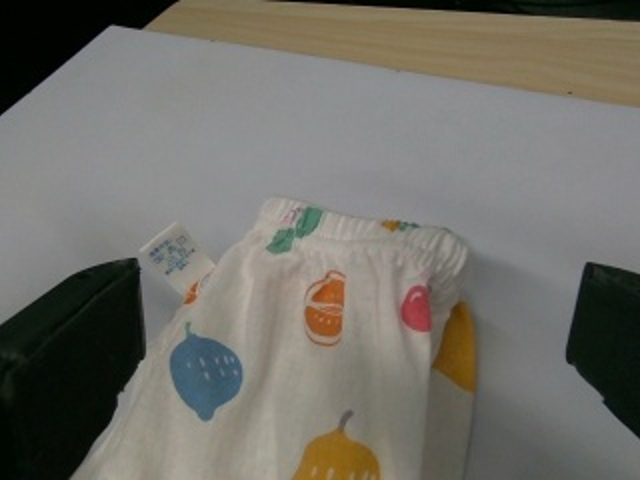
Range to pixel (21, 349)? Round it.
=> 5 cm
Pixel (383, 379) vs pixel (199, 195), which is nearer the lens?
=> Pixel (383, 379)
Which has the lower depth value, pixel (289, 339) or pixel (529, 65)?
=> Pixel (289, 339)
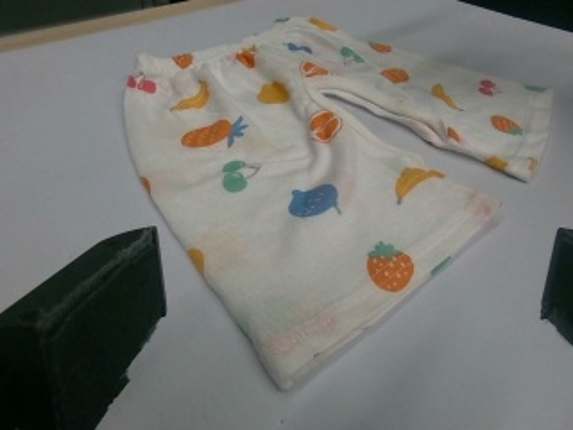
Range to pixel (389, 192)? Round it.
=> 23 cm
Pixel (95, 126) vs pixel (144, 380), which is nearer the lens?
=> Pixel (144, 380)
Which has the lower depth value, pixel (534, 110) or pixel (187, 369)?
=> Pixel (187, 369)
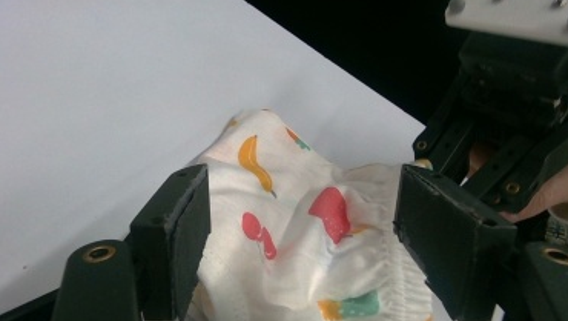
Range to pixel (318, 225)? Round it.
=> 17 cm
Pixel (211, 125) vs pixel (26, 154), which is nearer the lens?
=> Pixel (26, 154)
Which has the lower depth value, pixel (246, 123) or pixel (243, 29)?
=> Pixel (246, 123)
